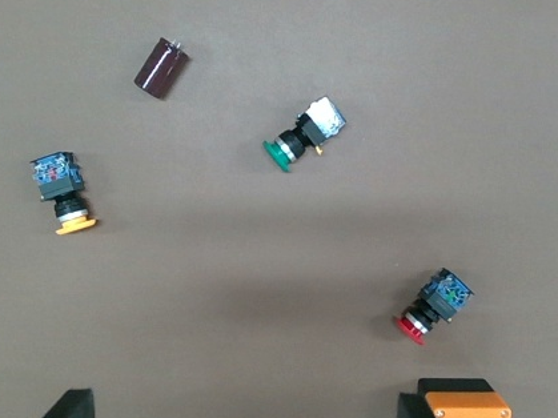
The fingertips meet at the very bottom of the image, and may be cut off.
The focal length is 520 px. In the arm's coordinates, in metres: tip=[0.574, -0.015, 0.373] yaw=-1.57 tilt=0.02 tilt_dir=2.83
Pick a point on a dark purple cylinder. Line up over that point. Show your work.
Dark purple cylinder: pixel (167, 60)
Where the gripper would land: (272, 224)
Error right in the image ≈ -0.097 m
Error up in the image ≈ 0.163 m
Image right, in the arm's axes = (cos(yaw), sin(yaw)) = (cos(-1.57), sin(-1.57)) = (0.001, -1.000)
Image up, in the arm's axes = (-sin(yaw), cos(yaw)) = (1.000, 0.001)
Move = error right × image right + error up × image up = -0.097 × (0.001, -1.000) + 0.163 × (1.000, 0.001) = (0.163, 0.097) m
New position = tip + move = (0.574, -0.015) + (0.163, 0.097) = (0.737, 0.082) m
Distance to move = √(0.163² + 0.097²) = 0.190 m
Lined up before the move (within 0.02 m)? 0.190 ≥ 0.02, so no
